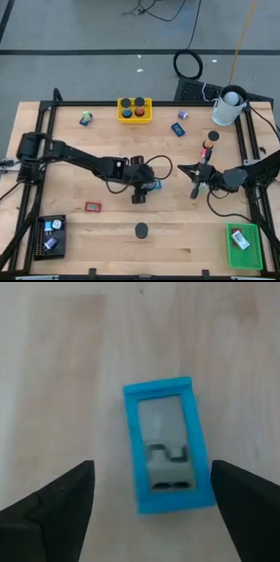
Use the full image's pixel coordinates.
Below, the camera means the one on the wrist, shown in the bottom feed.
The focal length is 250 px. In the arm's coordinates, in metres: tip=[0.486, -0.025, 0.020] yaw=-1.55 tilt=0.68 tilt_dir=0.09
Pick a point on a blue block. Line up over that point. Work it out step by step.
Blue block: pixel (167, 444)
Where the gripper would land: (151, 471)
Gap right in the image ~ 0.008 m
Gap up in the image ~ 0.014 m
Image right, in the arm's axes = (cos(yaw), sin(yaw)) = (cos(-1.55), sin(-1.55)) = (0.021, -1.000)
Image up, in the arm's axes = (-sin(yaw), cos(yaw)) = (1.000, 0.021)
Move = gap right * image right + gap up * image up = 0.008 * (0.021, -1.000) + 0.014 * (1.000, 0.021) = (0.014, -0.008) m
New position = tip + move = (0.486, -0.025) + (0.014, -0.008) = (0.500, -0.033) m
Length of the move = sqrt(0.014**2 + (-0.008)**2) = 0.016 m
Lined up before the move (within 0.02 m)? 0.016 < 0.02, so yes
